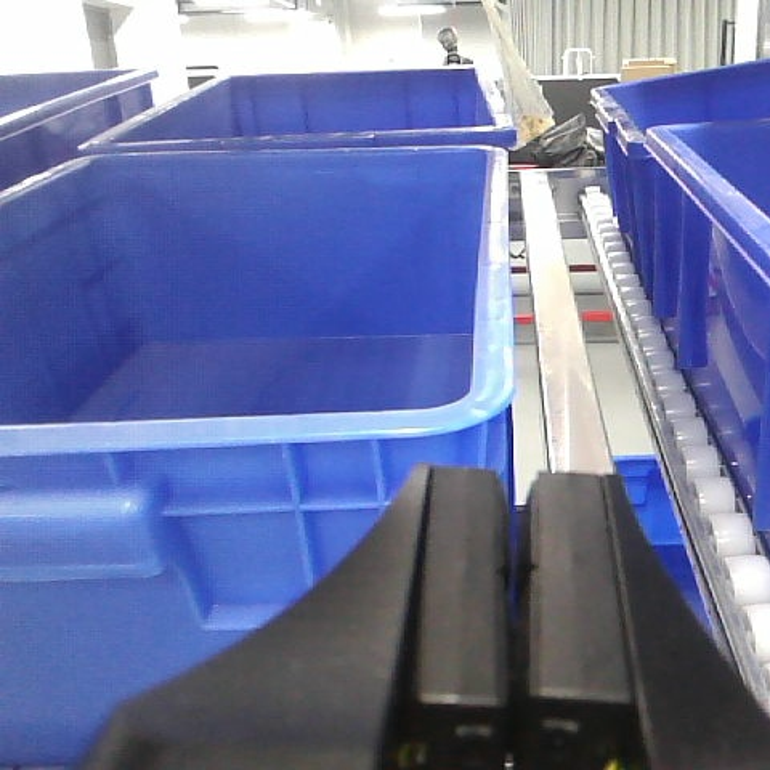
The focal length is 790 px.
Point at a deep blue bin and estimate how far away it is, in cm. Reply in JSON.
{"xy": [446, 105], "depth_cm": 100.9}
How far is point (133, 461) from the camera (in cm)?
23.2
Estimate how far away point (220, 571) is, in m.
0.254
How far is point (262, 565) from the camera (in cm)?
25.3
